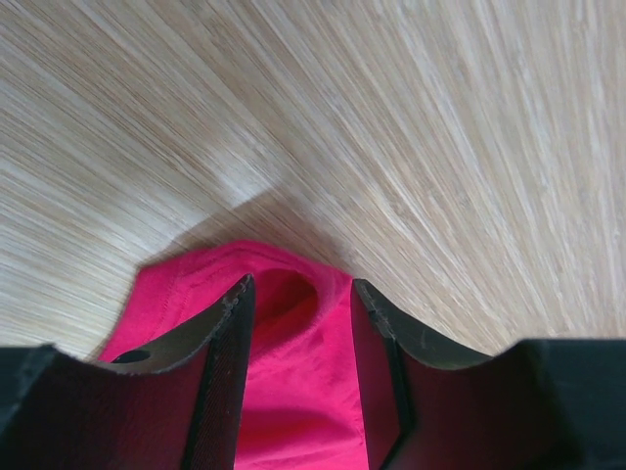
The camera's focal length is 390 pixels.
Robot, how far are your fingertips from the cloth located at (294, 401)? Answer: 132 millimeters
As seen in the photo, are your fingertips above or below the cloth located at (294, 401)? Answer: above
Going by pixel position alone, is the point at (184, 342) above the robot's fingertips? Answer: no
